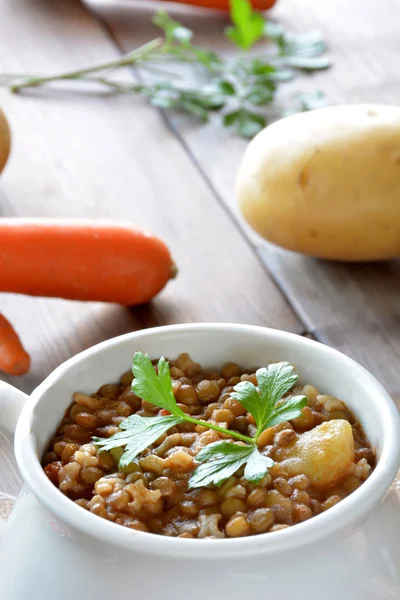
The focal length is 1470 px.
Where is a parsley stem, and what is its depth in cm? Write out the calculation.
Position in the image: (94, 68)
Edges: (12, 90), (160, 46)
Apparent size = √((160 - 12)² + (90 - 46)²) = 154 px
Real size ≈ 8.4 cm
Distance = focal length · real size / apparent size = 1470 · 8.4 / 154 = 80.2 cm
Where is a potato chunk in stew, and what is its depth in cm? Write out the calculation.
Position in the image: (322, 453)
Edges: (290, 474), (352, 435)
Apparent size = √((352 - 290)² + (474 - 435)²) = 73 px
Real size ≈ 2.0 cm
Distance = focal length · real size / apparent size = 1470 · 2.0 / 73 = 40.3 cm
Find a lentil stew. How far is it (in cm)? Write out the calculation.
Position in the image: (181, 444)
Edges: (43, 459), (373, 462)
Apparent size = √((373 - 43)² + (462 - 459)²) = 330 px
Real size ≈ 8.8 cm
Distance = focal length · real size / apparent size = 1470 · 8.8 / 330 = 39.2 cm
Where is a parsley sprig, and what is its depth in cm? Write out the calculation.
Position in the image: (221, 450)
Edges: (93, 438), (299, 414)
Apparent size = √((299 - 93)² + (438 - 414)²) = 207 px
Real size ≈ 5.6 cm
Distance = focal length · real size / apparent size = 1470 · 5.6 / 207 = 39.8 cm
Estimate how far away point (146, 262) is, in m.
0.589
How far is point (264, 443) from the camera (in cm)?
40.2
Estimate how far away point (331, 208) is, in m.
0.597
